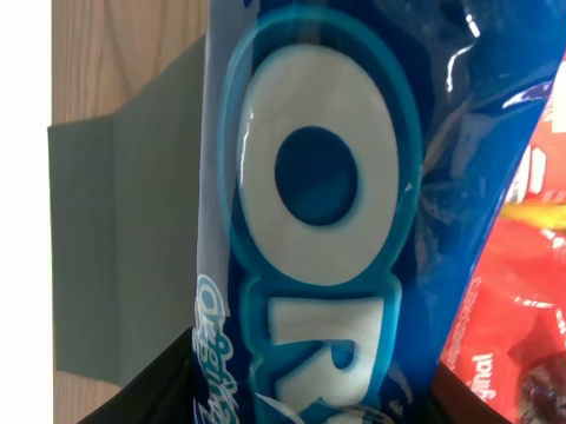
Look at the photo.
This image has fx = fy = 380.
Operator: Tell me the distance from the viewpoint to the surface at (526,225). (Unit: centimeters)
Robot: 11.6cm
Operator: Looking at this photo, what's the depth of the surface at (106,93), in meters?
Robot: 0.288m
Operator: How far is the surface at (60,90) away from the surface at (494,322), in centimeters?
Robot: 34.3cm
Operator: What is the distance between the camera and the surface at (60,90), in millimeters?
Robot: 314mm
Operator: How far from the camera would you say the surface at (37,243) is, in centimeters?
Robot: 33.1cm
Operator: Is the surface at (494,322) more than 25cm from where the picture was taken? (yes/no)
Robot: no
